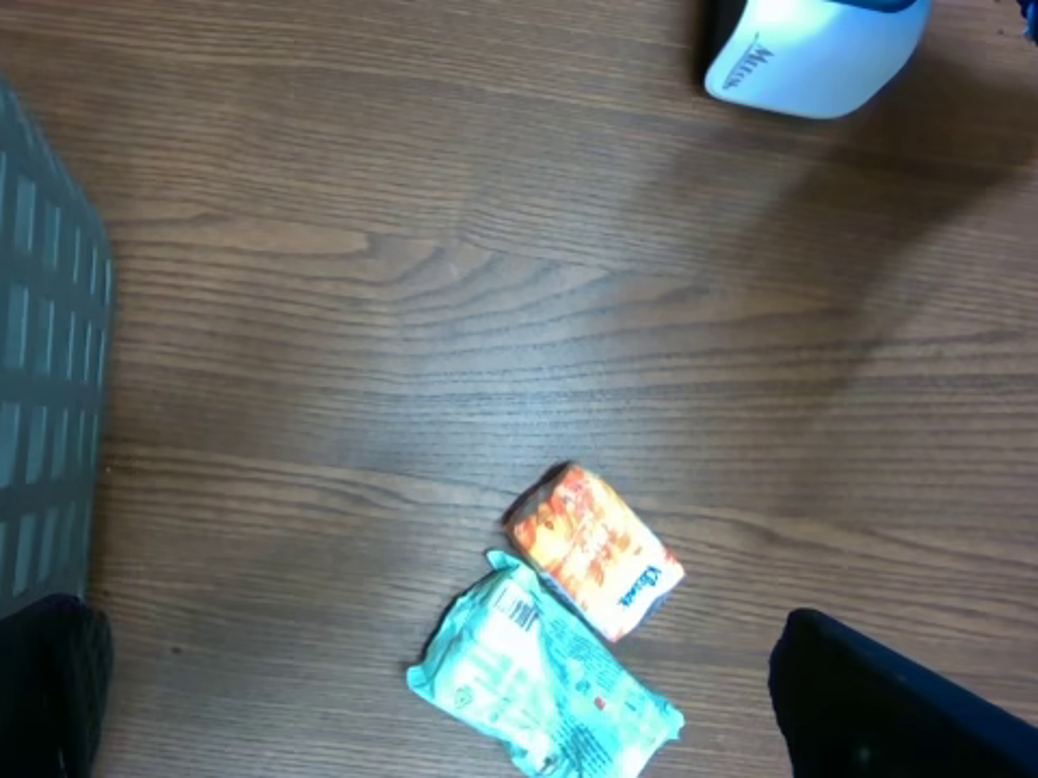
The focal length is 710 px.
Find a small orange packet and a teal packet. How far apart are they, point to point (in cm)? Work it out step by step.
Small orange packet: pixel (578, 532), depth ≈ 33.8 cm
Teal packet: pixel (522, 673), depth ≈ 33.6 cm
Offset across the image ≈ 7.2 cm
Depth offset = 33.8 − 33.6 = 0.2 cm
Distance = √(offset across the image² + depth offset²) = √(7.2² + 0.2²) = 7.2 cm
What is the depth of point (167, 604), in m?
0.35
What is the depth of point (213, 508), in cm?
35.1
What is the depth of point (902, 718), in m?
0.07
